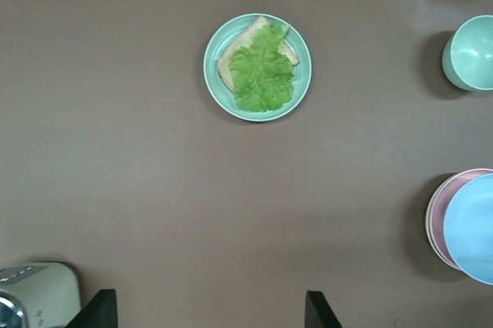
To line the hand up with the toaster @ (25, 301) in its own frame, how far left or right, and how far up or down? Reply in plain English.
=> The in-plane displacement from the gripper axis to the toaster @ (25, 301) amounts to 27.7 cm left and 11.8 cm down.
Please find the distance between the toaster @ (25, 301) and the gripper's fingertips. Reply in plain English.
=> The distance separating the toaster @ (25, 301) from the fingertips is 40.3 cm.
